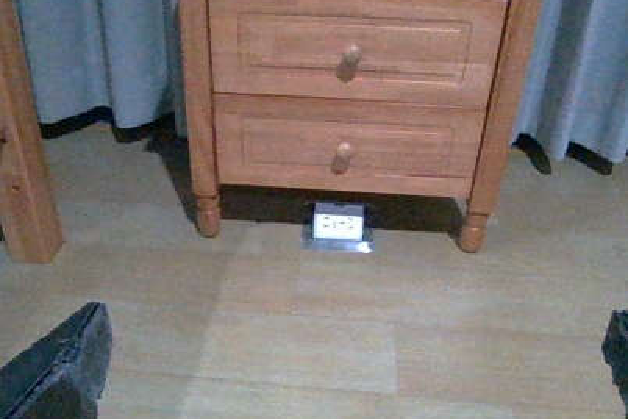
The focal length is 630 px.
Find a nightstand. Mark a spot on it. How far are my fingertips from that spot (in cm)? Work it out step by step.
Where the fingertips would meet: at (354, 331), depth ≈ 10.2 cm
Nightstand: at (360, 22), depth ≈ 77.7 cm
Ahead = object depth - fingertip depth = 77.7 - 10.2 = 67.5 cm
Right of the fingertips ≈ 6.7 cm
Down from the fingertips ≈ -24.2 cm
Distance = sqrt(ahead^2 + right^2 + down^2) = sqrt(67.5^2 + 6.7^2 + (-24.2)^2) = 72.0 cm
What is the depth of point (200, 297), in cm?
86.6
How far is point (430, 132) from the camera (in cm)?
84.7
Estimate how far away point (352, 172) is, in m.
0.893
